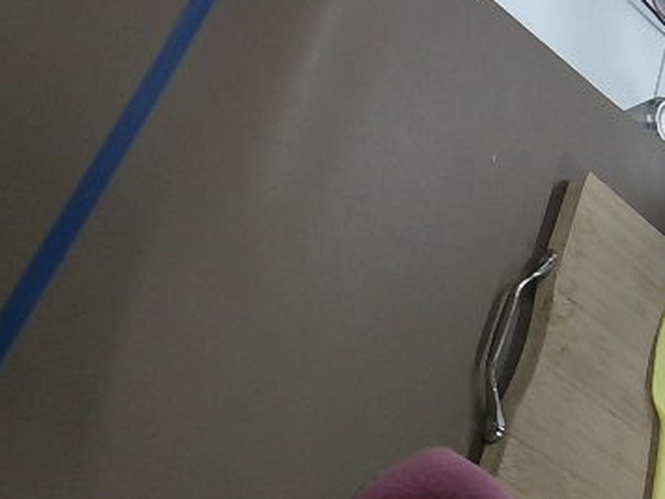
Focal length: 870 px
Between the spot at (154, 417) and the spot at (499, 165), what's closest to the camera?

the spot at (154, 417)

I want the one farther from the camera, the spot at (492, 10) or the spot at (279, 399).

the spot at (492, 10)

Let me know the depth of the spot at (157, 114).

397 millimetres

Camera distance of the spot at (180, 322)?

386 millimetres

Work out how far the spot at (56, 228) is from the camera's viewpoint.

365 millimetres

